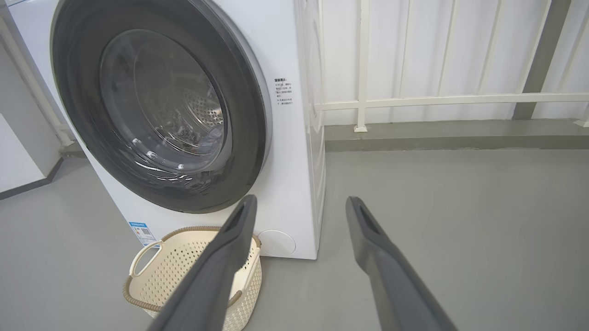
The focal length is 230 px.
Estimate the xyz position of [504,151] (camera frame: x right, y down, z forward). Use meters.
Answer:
(1.004, -0.069, 1.051)

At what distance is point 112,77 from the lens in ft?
1.50

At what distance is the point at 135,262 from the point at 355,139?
101.1 cm

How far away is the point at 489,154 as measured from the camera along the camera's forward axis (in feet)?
3.40

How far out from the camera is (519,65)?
0.99m

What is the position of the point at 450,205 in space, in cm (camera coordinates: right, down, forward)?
(52.7, 13.7, 75.5)

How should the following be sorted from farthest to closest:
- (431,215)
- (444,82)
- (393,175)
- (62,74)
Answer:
(444,82) → (393,175) → (431,215) → (62,74)

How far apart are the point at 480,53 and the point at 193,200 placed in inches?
53.91

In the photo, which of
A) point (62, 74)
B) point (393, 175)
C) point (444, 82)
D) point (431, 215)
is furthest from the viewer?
point (444, 82)

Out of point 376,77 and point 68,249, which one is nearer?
point 68,249

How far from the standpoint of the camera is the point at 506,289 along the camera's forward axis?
18.94 inches

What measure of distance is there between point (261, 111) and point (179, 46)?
183mm

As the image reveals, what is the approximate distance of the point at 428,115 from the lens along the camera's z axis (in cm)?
123.2

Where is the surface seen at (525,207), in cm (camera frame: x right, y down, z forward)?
(74.4, 13.6, 70.1)

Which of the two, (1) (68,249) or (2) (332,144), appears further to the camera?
(2) (332,144)

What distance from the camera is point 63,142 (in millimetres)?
1469

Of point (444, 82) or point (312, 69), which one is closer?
point (312, 69)

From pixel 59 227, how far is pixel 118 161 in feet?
2.41

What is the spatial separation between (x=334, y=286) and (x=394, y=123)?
3.376 ft

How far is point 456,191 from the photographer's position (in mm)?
821

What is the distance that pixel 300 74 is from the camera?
38.7 cm

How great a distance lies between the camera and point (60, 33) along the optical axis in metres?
0.38

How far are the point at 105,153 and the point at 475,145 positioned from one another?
1.44 meters
